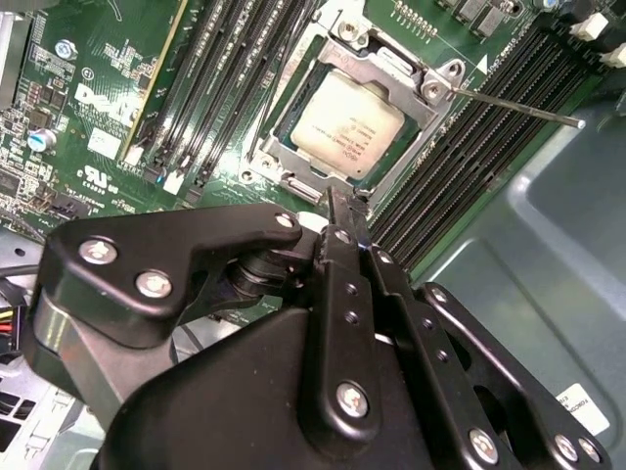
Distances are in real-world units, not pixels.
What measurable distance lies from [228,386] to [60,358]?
35 millimetres

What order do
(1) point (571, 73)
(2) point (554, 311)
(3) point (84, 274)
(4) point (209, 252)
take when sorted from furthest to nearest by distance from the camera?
1. (1) point (571, 73)
2. (2) point (554, 311)
3. (4) point (209, 252)
4. (3) point (84, 274)

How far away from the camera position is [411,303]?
10.1 cm

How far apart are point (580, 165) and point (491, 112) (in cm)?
4.7

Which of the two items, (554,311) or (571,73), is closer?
(554,311)

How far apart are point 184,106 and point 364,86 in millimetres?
81

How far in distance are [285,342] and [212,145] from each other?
0.132 meters

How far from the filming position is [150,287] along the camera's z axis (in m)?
0.068

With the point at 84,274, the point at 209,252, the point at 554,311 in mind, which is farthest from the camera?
the point at 554,311

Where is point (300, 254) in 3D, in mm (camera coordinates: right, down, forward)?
(-3, 6, 116)

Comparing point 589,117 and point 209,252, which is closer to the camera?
point 209,252

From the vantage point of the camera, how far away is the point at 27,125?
180 millimetres

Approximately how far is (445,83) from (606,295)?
0.349 feet

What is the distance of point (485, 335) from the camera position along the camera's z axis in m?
0.110

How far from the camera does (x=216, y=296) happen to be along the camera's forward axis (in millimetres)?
104

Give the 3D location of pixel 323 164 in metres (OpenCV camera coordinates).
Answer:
(0.006, -0.033, 0.188)

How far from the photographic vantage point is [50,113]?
0.177 m

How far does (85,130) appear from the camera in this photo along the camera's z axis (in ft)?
0.596

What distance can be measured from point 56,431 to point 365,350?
0.687 feet

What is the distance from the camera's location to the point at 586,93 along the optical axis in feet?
0.591

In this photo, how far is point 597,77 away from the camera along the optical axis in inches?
6.92

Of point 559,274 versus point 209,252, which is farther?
point 559,274

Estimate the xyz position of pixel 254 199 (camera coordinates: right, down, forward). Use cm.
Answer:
(-3.0, -1.8, 20.3)
